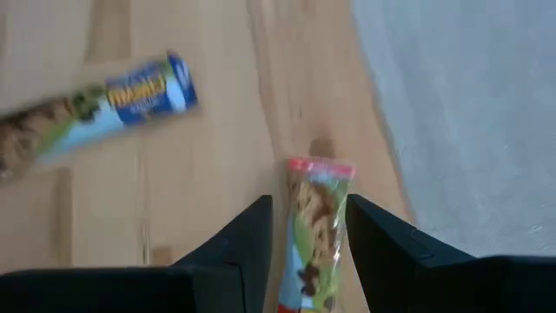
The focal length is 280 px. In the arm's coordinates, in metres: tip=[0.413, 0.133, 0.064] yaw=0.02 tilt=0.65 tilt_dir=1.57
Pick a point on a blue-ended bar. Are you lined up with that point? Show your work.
Blue-ended bar: at (105, 103)
Spot straight below the gripper: (299, 216)
Offset right in the image ~ -0.119 m
Offset up in the image ~ 0.066 m
Image right, in the arm's axes = (cos(yaw), sin(yaw)) = (cos(0.02), sin(0.02)) = (1.000, 0.020)
Image up, in the arm's axes = (-sin(yaw), cos(yaw)) = (-0.020, 1.000)
Move = offset right * image right + offset up * image up = -0.119 * (1.000, 0.020) + 0.066 * (-0.020, 1.000) = (-0.120, 0.064) m
Target = tip + move = (0.413, 0.133) + (-0.120, 0.064) = (0.293, 0.197) m
Length of the move = sqrt((-0.120)**2 + 0.064**2) = 0.136 m
Lined up (within 0.02 m)? 0.136 >= 0.02, so no
